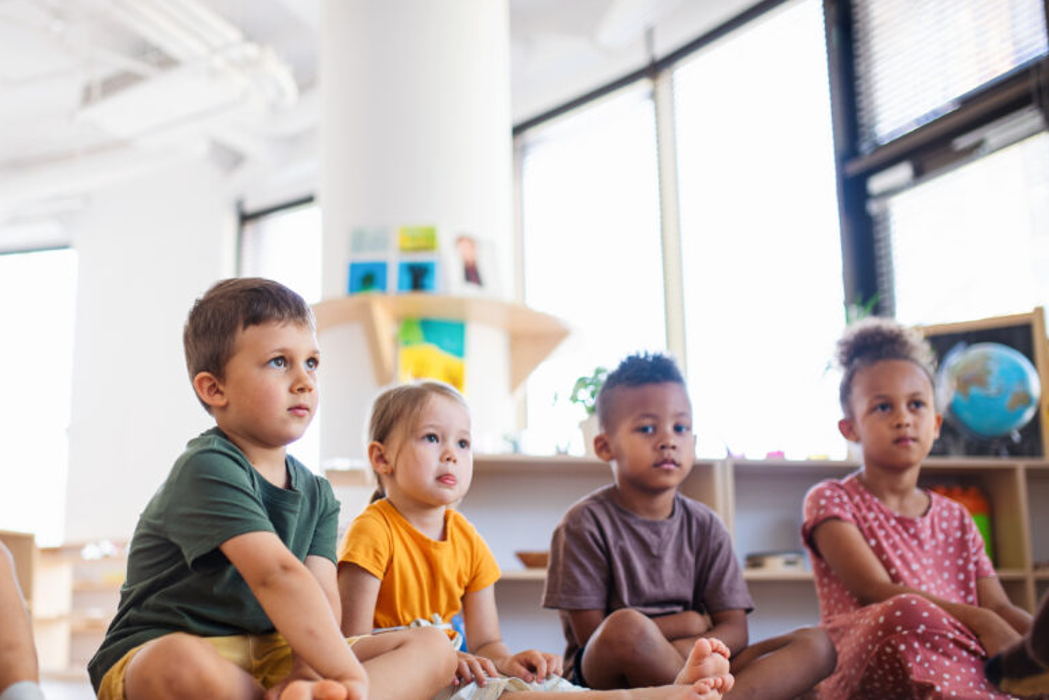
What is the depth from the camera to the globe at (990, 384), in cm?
307.8
